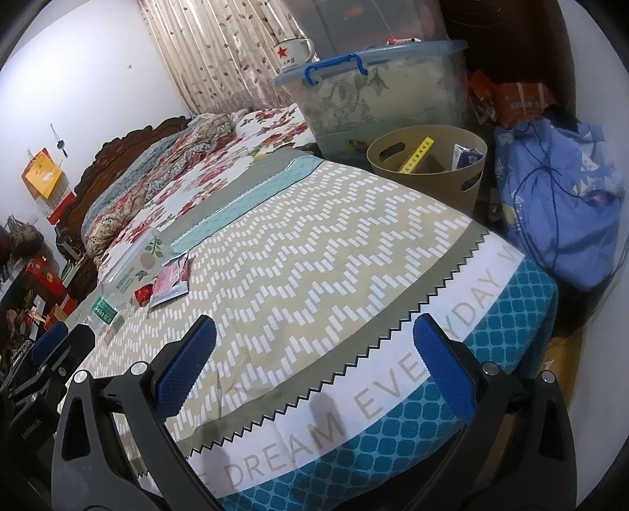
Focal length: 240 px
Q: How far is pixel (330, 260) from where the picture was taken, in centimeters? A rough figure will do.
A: 23cm
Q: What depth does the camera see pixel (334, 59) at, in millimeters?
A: 377mm
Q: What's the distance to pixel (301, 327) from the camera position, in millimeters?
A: 186mm
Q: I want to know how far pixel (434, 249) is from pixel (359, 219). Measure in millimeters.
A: 92mm
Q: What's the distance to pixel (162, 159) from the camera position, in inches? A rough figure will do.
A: 61in
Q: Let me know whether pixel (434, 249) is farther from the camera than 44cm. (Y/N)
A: N
